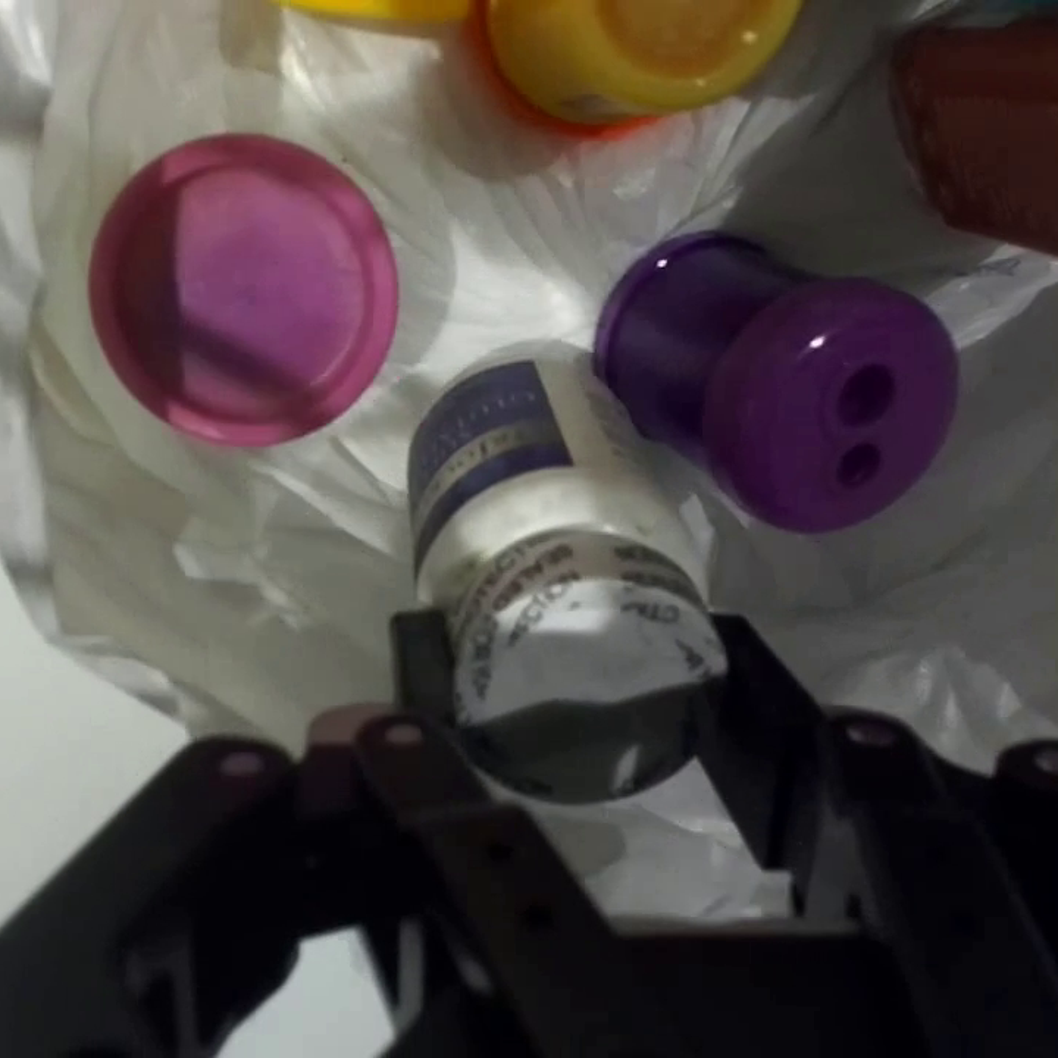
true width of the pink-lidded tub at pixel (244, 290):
5.0 cm
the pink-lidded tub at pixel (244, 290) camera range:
17.8 cm
